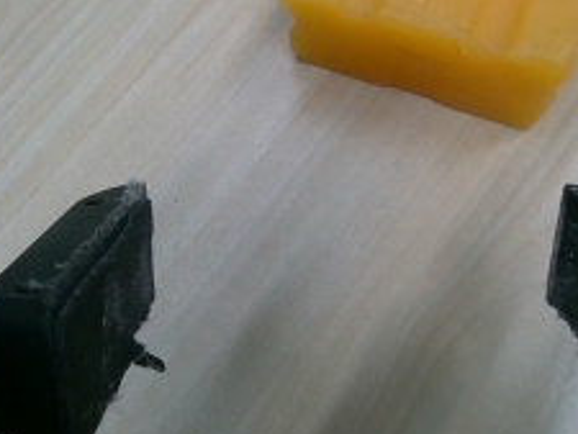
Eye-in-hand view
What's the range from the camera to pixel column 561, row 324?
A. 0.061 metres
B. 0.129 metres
B
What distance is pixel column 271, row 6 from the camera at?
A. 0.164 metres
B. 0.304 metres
A
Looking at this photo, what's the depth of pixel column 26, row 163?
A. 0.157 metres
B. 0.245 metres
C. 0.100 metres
A
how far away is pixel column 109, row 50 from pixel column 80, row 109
0.020 metres.
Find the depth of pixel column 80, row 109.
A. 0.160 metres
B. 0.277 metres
A
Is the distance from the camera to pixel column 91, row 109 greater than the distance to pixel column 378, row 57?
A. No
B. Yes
B
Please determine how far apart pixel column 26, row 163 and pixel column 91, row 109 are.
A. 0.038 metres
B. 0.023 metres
B
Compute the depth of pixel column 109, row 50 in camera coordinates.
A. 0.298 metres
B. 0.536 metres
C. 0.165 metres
C
